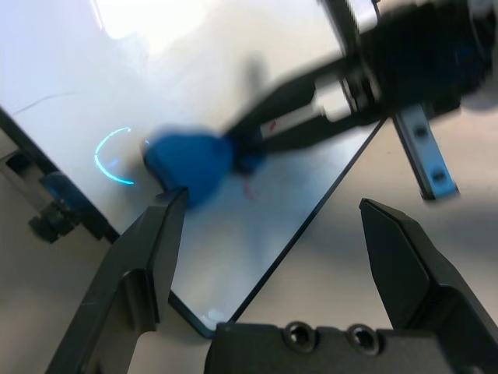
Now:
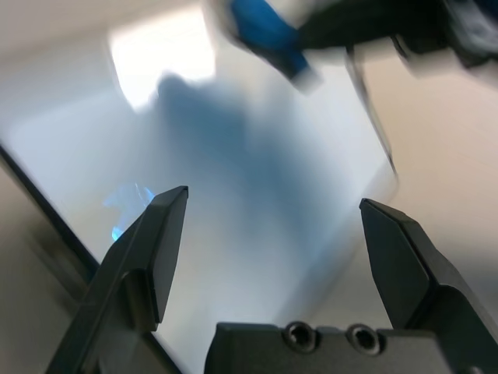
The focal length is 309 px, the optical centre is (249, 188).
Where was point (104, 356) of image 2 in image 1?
on the gripper
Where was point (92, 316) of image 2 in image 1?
on the gripper
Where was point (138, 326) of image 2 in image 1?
on the gripper
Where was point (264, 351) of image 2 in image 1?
on the gripper
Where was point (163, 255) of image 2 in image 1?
on the gripper
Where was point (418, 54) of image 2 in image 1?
moved
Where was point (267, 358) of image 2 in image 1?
on the gripper
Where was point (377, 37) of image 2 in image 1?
moved
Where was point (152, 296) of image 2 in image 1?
on the gripper
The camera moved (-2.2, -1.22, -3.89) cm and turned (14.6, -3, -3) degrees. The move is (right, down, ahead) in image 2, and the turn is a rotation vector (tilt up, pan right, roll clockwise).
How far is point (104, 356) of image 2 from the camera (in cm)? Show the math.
In image 1: it moves with the camera, so can't triangulate
Estimated depth: about 6.4 cm
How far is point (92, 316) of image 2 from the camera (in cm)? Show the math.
In image 1: it moves with the camera, so can't triangulate
Estimated depth: about 6.4 cm
